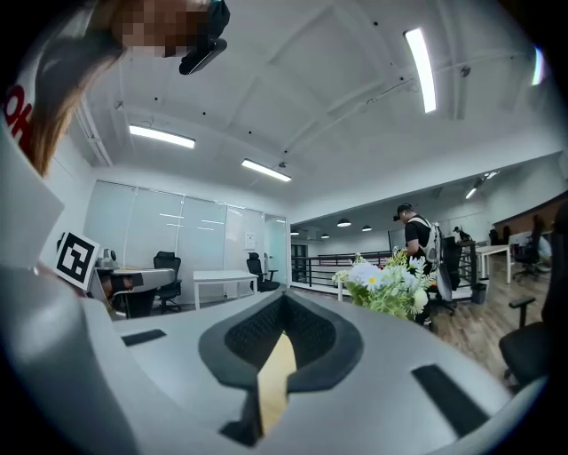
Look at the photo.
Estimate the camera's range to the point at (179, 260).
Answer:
Roughly 79.7 in from the viewpoint.
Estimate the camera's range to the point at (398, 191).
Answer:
Roughly 85.9 in from the viewpoint.
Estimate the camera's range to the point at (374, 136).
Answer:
Roughly 99.6 in from the viewpoint.
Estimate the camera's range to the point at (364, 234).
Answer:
Roughly 225.5 in from the viewpoint.
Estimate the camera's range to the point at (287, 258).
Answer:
Roughly 165.3 in from the viewpoint.
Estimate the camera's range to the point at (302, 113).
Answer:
Roughly 86.3 in from the viewpoint.
